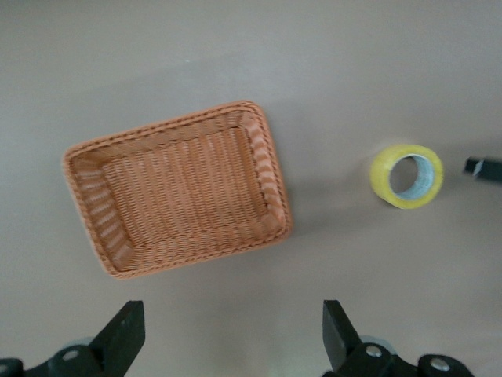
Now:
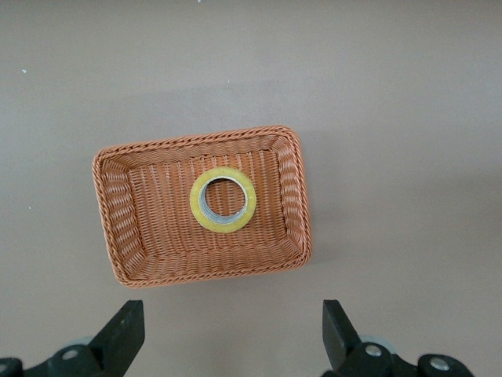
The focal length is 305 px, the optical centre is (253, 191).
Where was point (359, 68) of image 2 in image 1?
[322, 27]
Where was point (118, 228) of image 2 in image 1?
[101, 223]
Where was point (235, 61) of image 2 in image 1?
[191, 38]
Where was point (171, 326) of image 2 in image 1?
[169, 309]
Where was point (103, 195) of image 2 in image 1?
[79, 193]
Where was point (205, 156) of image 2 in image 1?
[175, 142]
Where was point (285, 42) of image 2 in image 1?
[240, 9]
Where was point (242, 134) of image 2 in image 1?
[205, 115]
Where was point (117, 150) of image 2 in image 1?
[83, 147]
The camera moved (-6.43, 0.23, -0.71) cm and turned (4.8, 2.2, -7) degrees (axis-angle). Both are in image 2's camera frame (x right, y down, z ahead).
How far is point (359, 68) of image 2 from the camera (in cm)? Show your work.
Match in image 1: (322, 27)
Lens distortion: small
Corrected for the turn = (322, 27) rotated by (-4.8, -2.2, 7) degrees = (324, 68)
Disparity in x = 324 − 359 = -35 px
Pixels from centre = 324 − 253 = 71 px
Depth = (focal length × move right − pixels from centre × move ahead) / disparity = (305 × (-6.43) − 71 × (-0.71)) / (-35) = (-1961.15 − (-50.41)) / (-35) = -1910.74 / (-35) = 54.6 cm
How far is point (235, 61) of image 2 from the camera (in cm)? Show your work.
Match in image 1: (191, 38)
Lens distortion: small
Corrected for the turn = (191, 38) rotated by (-4.8, -2.2, 7) degrees = (198, 61)
Disparity in x = 198 − 235 = -37 px
Pixels from centre = 198 − 253 = -55 px
Depth = (focal length × move right − pixels from centre × move ahead) / disparity = (305 × (-6.43) − (-55) × (-0.71)) / (-37) = (-1961.15 − 39.05) / (-37) = -2000.2 / (-37) = 54.1 cm
